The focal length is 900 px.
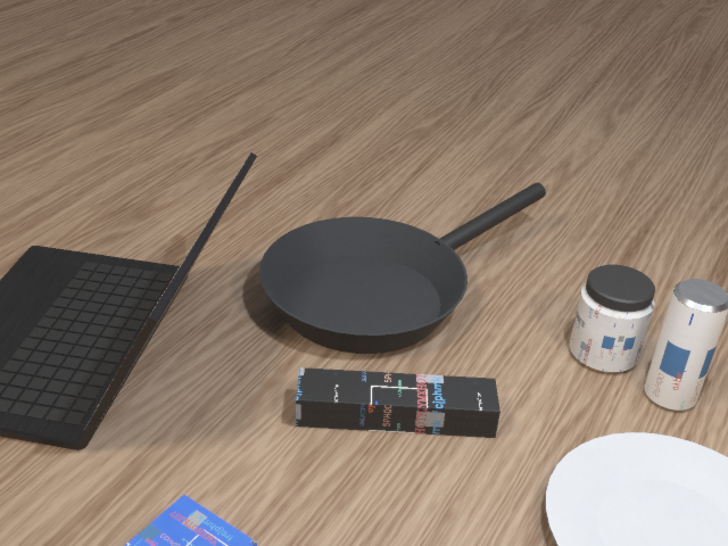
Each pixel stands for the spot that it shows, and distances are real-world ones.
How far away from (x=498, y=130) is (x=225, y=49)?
0.575 m

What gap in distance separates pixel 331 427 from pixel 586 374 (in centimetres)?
28.8

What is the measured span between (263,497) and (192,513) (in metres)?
0.078

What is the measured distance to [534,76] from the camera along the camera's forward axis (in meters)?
1.663

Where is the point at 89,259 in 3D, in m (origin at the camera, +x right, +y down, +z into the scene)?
(-0.336, -0.016, 1.087)

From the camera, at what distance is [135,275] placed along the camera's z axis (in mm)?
1063

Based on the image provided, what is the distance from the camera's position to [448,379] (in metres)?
0.903

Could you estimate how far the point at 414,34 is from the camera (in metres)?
1.821

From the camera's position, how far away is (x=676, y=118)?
1536 mm

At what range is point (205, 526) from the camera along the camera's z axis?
2.445ft

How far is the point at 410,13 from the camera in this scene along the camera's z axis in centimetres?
193.0

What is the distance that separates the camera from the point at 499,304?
1.075 metres

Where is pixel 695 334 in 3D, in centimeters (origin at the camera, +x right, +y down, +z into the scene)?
(31.7, 5.9, 87.7)

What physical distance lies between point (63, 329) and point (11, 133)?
0.542 meters

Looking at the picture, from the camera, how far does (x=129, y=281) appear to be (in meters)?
1.053

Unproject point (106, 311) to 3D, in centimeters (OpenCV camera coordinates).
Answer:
(-29.1, 4.3, 100.4)

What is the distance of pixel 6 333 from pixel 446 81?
0.949 m
